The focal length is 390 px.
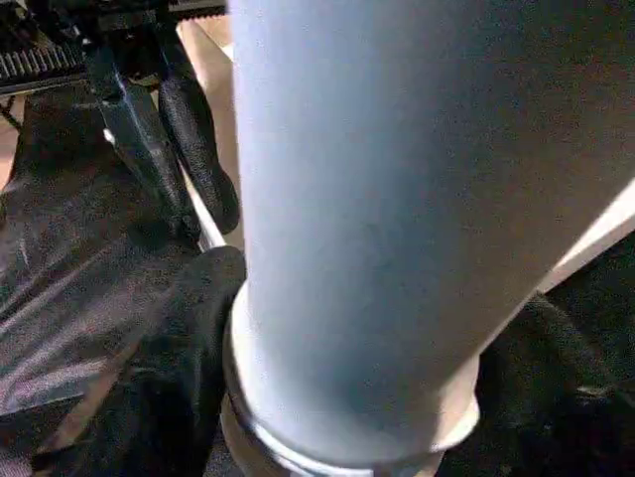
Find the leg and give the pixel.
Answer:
[396, 200]

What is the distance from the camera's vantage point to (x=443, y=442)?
0.257ft
